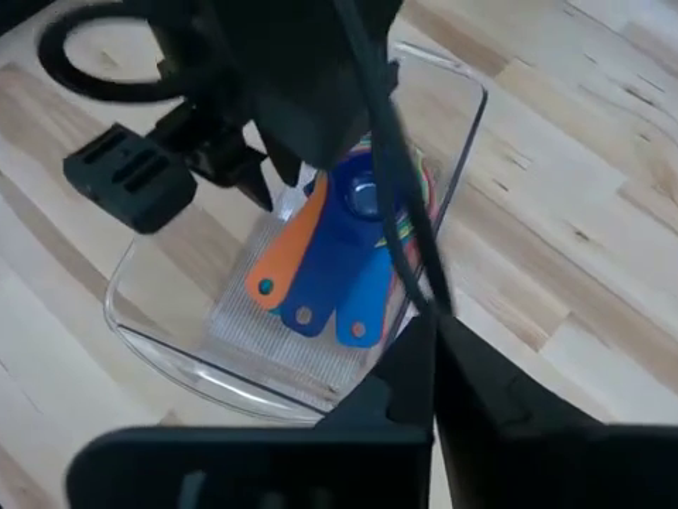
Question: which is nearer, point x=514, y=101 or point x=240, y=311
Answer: Point x=240, y=311.

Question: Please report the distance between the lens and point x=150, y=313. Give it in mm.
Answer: 362 mm.

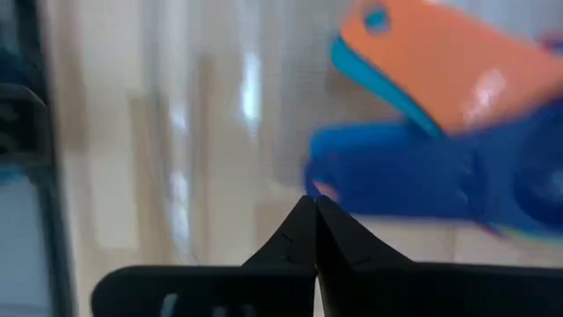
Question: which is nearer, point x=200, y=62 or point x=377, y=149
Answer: Point x=377, y=149.

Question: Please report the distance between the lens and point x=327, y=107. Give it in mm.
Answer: 182 mm.

